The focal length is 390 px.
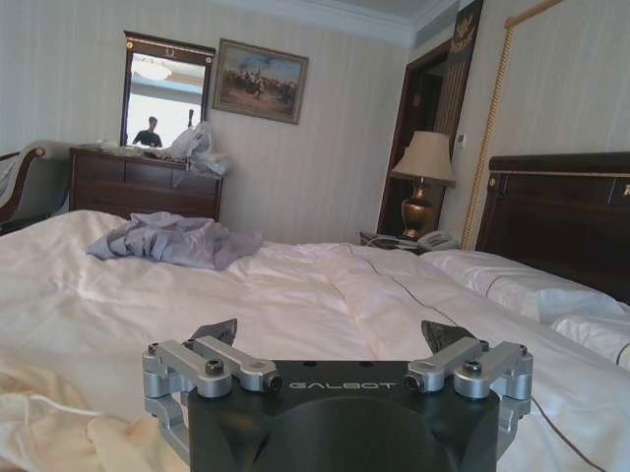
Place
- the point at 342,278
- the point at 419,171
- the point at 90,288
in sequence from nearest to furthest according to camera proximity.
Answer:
the point at 90,288, the point at 342,278, the point at 419,171

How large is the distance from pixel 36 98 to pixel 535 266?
387.2 cm

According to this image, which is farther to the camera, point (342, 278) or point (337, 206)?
point (337, 206)

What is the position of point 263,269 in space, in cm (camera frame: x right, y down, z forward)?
(-15.7, 10.5, 129.9)

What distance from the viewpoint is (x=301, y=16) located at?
3.451m

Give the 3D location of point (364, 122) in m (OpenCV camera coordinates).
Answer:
(0.525, -1.120, 3.716)

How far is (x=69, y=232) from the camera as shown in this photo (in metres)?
1.336

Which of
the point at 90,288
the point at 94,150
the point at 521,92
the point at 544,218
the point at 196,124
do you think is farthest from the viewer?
the point at 196,124

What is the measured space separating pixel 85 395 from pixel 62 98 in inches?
140.36

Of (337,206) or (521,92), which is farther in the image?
(337,206)

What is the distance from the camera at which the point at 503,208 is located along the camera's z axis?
2.015 m

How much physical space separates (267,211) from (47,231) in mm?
2481

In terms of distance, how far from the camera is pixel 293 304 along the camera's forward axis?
968 millimetres

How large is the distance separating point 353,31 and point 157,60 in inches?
70.03

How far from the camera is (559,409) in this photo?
0.552 meters

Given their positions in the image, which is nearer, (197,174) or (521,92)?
(521,92)

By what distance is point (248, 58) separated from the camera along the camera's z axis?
3.437 meters

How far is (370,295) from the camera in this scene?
1.011 meters

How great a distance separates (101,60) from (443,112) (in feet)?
9.331

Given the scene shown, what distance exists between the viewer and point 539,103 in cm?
191.7

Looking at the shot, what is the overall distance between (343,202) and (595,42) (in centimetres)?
241.3

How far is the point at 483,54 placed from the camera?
2.446 m

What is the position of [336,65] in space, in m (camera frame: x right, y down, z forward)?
(0.242, -1.613, 3.579)
